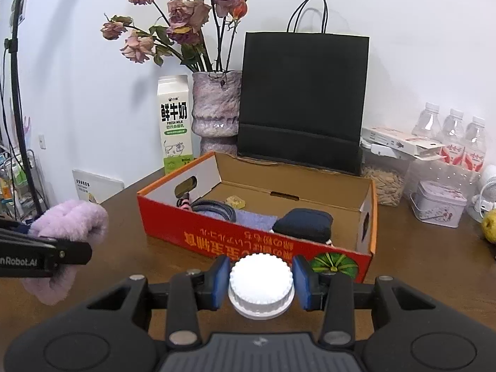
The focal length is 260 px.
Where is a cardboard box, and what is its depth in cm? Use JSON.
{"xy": [284, 182], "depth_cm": 51.1}
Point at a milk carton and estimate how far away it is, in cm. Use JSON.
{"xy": [173, 124], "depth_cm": 54.7}
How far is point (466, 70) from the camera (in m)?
0.392
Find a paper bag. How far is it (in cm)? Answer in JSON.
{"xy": [300, 100], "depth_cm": 47.3}
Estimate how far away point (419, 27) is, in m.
0.398
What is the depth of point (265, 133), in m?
0.530
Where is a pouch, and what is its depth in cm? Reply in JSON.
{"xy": [304, 224], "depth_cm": 32.0}
